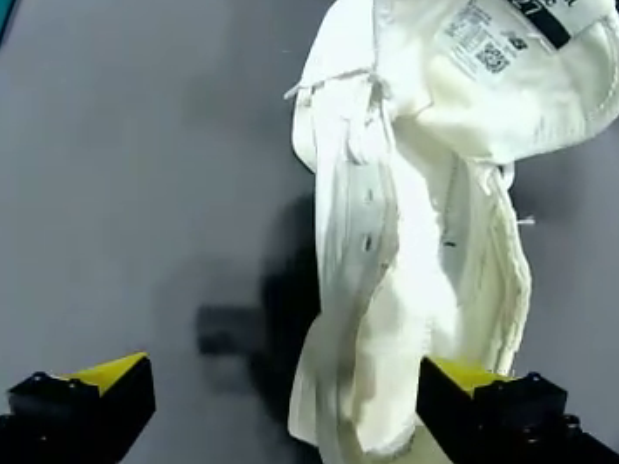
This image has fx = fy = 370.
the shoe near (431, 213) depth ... 19 cm
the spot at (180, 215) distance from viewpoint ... 21 cm
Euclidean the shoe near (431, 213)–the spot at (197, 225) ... 13 cm
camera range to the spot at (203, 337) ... 21 cm
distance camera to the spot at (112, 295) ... 20 cm
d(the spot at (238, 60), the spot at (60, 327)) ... 21 cm
